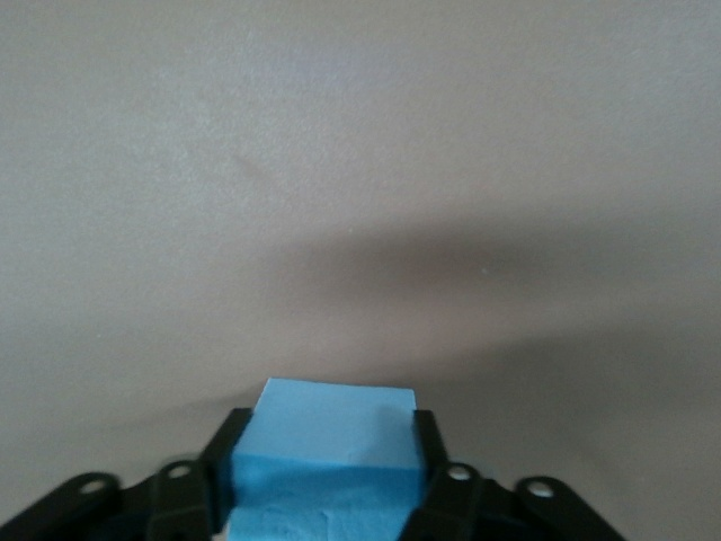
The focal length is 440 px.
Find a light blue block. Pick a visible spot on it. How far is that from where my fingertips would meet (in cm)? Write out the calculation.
Where the fingertips would meet: pixel (334, 431), depth: about 16.4 cm
Light blue block: pixel (329, 467), depth: about 12.7 cm
Forward = object depth - fingertip depth = 12.7 - 16.4 = -3.7 cm
Right of the fingertips: about 0.1 cm
Down from the fingertips: about -0.3 cm
Total distance = sqrt(forward^2 + right^2 + down^2) = sqrt((-3.7)^2 + 0.1^2 + (-0.3)^2) = 3.7 cm
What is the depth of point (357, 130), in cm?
16.8
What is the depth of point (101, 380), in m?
0.187
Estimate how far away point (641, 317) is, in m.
0.177
